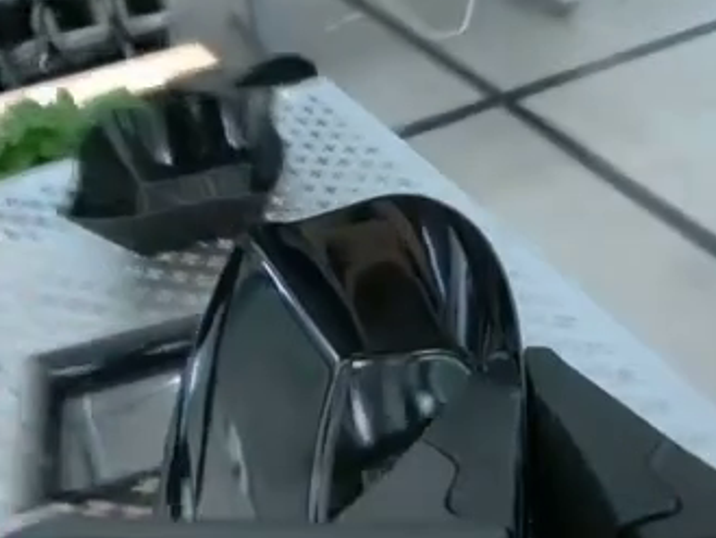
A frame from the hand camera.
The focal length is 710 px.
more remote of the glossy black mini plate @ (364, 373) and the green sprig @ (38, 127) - the green sprig
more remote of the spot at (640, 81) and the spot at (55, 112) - the spot at (640, 81)
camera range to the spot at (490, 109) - 230.9cm
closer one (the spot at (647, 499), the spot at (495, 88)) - the spot at (647, 499)
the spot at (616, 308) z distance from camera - 161.1cm
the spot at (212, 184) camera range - 33.7cm
